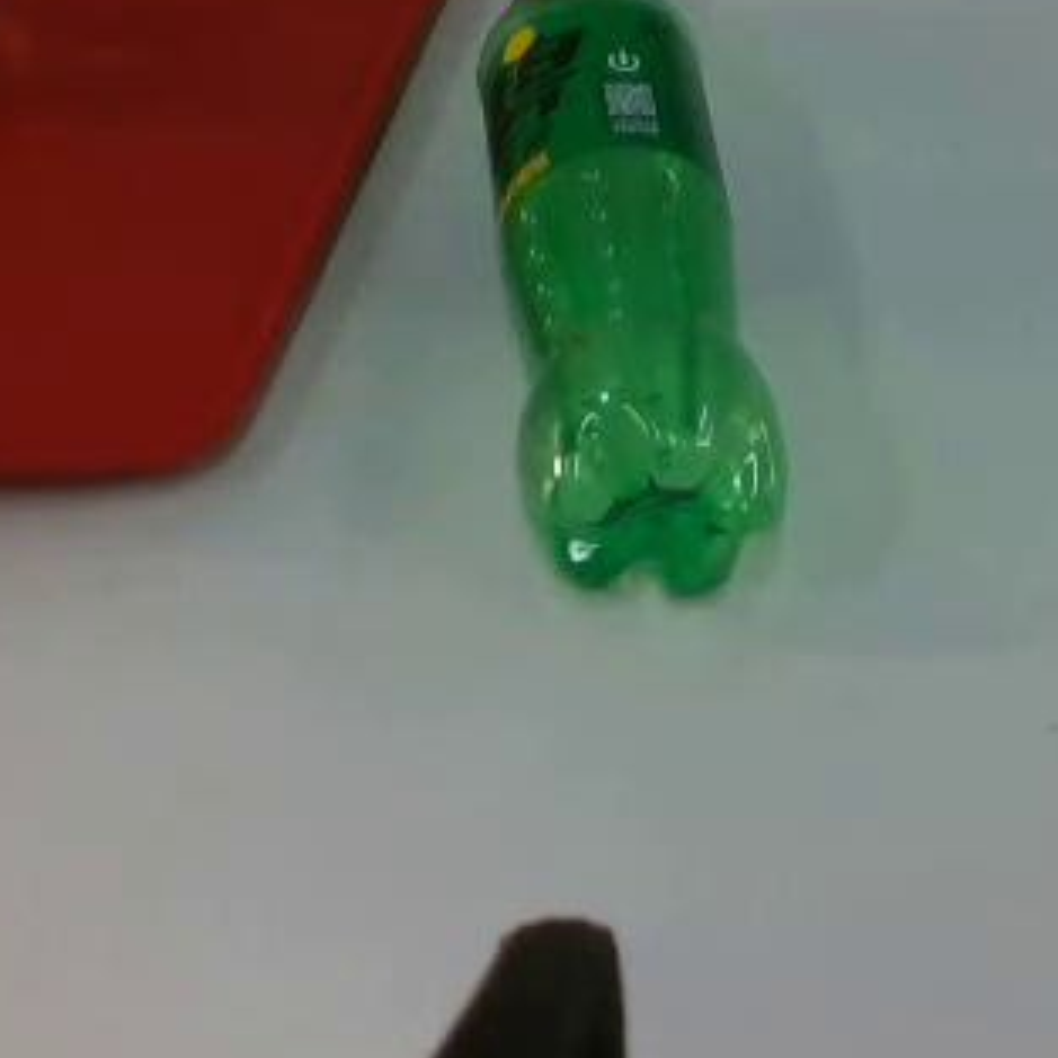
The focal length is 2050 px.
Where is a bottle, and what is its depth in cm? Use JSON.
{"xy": [654, 454], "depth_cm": 45.7}
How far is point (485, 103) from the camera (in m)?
0.546
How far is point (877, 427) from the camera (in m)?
0.521
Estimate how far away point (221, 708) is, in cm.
46.8
